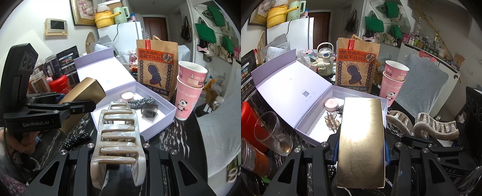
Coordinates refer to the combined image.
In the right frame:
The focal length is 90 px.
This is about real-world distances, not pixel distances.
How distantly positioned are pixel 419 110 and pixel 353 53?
29.62 inches

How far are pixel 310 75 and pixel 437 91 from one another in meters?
0.93

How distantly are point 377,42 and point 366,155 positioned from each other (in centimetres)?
238.2

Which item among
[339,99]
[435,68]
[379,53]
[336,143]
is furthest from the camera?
[379,53]

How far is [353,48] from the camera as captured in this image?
292 millimetres

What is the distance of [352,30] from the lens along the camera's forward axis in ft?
5.76

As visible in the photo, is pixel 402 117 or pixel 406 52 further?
pixel 406 52

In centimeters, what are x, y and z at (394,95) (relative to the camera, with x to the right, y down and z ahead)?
(12.6, -0.9, 34.2)

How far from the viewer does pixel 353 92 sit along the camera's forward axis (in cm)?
35.3

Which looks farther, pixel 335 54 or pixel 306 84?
pixel 335 54

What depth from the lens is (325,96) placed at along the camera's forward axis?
32.3cm

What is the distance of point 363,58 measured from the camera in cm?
32.0

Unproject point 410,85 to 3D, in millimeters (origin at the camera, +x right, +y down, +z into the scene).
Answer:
(460, -125, 788)

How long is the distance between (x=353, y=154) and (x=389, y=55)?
2.41 metres

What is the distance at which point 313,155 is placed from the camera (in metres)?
0.06

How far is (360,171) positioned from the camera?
0.209 ft

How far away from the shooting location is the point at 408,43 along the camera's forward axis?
1343 millimetres
